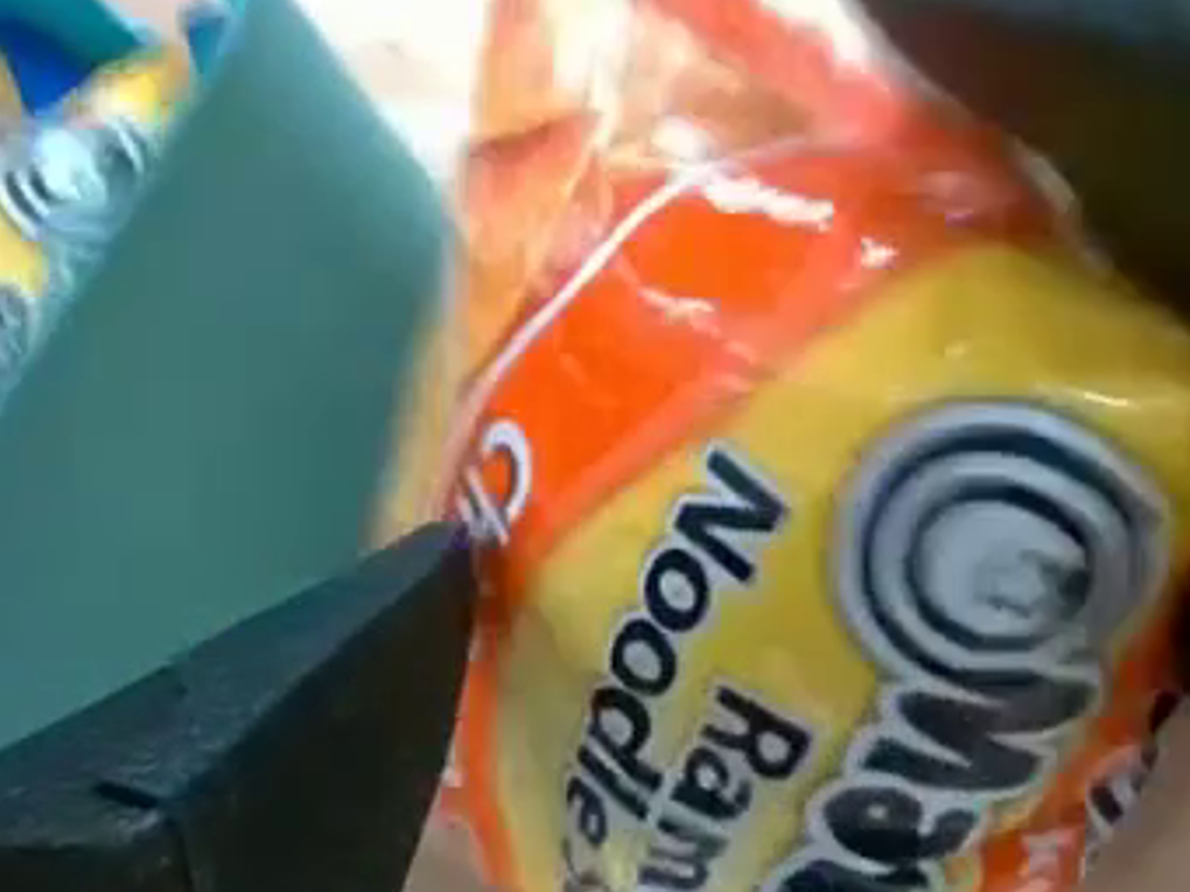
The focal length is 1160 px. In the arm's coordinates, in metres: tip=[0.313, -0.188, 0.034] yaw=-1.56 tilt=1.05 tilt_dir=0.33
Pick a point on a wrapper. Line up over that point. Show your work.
Wrapper: pixel (677, 323)
Going straight down, the gripper lands at: (861, 592)
Offset right in the image ~ -0.002 m
Offset up in the image ~ 0.011 m
Image right, in the arm's axes = (cos(yaw), sin(yaw)) = (cos(-1.56), sin(-1.56)) = (0.011, -1.000)
Image up, in the arm's axes = (-sin(yaw), cos(yaw)) = (1.000, 0.011)
Move = offset right * image right + offset up * image up = -0.002 * (0.011, -1.000) + 0.011 * (1.000, 0.011) = (0.011, 0.002) m
Target = tip + move = (0.313, -0.188) + (0.011, 0.002) = (0.324, -0.186) m
Distance to move = sqrt(0.011**2 + 0.002**2) = 0.011 m
Lined up to begin with (within 0.02 m)? 0.011 < 0.02, so yes
